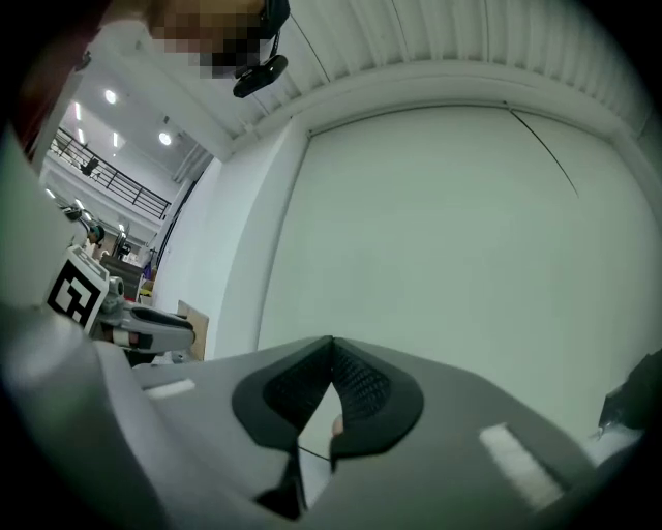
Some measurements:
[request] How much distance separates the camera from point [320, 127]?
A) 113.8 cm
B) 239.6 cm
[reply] A) 113.8 cm
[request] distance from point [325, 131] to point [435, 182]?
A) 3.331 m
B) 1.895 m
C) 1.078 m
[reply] C) 1.078 m
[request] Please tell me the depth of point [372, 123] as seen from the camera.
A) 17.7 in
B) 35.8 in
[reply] B) 35.8 in
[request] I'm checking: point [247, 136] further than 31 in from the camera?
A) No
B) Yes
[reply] B) Yes
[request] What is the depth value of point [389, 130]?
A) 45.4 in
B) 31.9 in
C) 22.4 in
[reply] B) 31.9 in
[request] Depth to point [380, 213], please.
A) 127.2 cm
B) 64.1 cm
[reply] B) 64.1 cm
